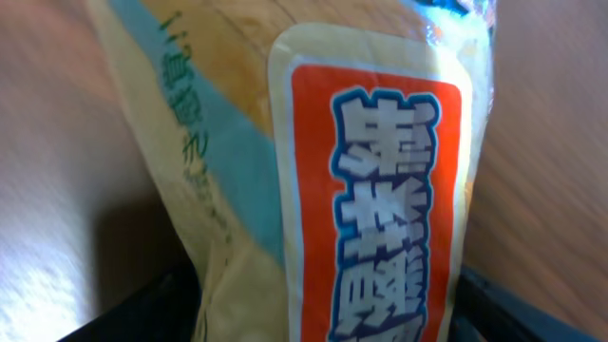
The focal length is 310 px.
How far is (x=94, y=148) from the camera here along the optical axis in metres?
0.087

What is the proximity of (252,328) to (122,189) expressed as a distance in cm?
5.7

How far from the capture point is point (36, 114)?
0.082 meters

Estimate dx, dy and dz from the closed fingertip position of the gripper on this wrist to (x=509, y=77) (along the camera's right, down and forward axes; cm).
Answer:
(11.0, -8.4, 6.7)

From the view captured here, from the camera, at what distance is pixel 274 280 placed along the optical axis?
6.2 centimetres

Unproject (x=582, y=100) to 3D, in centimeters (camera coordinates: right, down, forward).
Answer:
(17.7, -4.4, 19.2)

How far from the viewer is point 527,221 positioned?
171mm

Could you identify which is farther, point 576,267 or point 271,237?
point 576,267

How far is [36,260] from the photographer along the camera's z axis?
0.269 ft

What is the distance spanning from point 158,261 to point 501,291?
0.092 meters

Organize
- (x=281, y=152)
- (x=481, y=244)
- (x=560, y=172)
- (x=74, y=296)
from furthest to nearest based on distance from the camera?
1. (x=560, y=172)
2. (x=481, y=244)
3. (x=74, y=296)
4. (x=281, y=152)

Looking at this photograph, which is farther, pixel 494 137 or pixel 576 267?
pixel 576 267

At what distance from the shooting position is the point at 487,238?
6.20 inches

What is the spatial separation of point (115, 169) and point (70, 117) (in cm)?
1.8

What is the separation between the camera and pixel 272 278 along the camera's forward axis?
2.45 inches

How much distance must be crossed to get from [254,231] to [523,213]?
17.2 centimetres

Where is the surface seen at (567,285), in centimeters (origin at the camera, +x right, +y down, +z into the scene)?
(16.5, 7.2, 18.9)

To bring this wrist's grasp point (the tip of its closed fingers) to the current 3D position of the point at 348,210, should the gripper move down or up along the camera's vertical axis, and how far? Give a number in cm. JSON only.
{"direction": "up", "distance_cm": 2.6}

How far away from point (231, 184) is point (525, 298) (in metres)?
0.191

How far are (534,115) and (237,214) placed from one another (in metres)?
0.184

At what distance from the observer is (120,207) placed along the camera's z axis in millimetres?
90

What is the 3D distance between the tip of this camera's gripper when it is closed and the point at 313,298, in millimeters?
32

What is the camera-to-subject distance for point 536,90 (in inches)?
6.76

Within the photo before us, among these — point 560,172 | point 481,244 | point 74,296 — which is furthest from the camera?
point 560,172

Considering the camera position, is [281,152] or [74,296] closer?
[281,152]

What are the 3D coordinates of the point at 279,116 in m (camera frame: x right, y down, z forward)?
(-0.004, -0.010, 0.060)

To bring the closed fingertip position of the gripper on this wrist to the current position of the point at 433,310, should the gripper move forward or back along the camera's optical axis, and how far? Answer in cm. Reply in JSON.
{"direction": "back", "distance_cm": 2.0}
